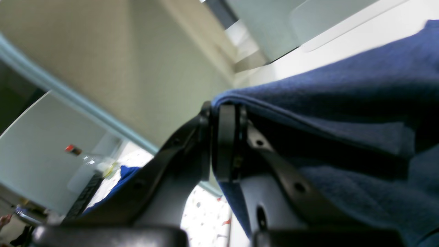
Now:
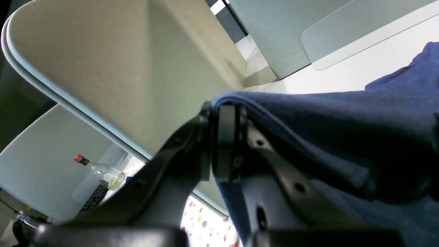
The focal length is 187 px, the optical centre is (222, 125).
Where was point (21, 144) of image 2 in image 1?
[10, 137]
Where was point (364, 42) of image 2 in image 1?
[351, 22]
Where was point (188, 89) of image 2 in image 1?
[177, 72]
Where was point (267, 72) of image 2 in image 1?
[257, 57]
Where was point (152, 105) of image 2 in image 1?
[140, 88]
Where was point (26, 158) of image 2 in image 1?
[17, 151]
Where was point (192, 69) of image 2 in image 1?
[180, 53]
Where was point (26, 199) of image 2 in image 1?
[22, 193]
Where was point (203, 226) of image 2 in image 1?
[198, 207]
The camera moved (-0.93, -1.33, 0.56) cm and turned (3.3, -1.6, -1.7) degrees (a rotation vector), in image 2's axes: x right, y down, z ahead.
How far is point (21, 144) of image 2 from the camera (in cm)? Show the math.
Match in image 1: (10, 137)
Lens distortion: too large to triangulate
Depth by eye: about 82.2 cm
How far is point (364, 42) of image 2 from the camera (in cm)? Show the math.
Match in image 1: (351, 22)
Lens distortion: small
Corrected for the turn = (351, 22) rotated by (-3.3, 1.6, 1.7) degrees = (358, 38)
Shift in x = 358 - 364 = -6 px, too small to triangulate
Depth by eye: about 44.7 cm
